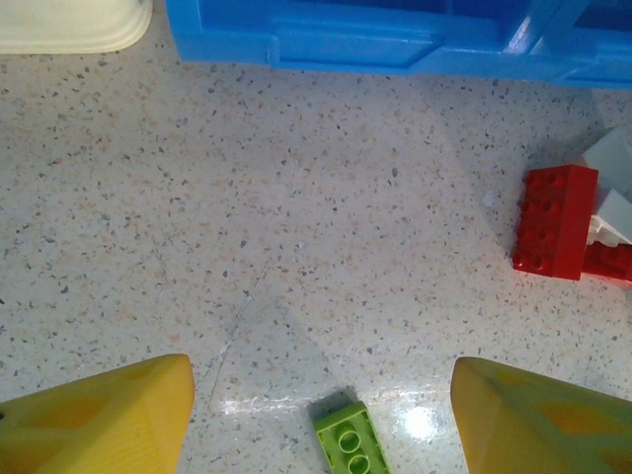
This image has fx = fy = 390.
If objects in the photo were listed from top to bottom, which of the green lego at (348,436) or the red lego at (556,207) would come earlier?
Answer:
the red lego
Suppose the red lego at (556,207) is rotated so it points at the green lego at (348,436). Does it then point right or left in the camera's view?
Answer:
left
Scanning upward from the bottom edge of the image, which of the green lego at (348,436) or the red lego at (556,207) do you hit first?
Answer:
the green lego
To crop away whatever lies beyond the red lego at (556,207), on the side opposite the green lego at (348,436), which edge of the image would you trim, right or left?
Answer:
right
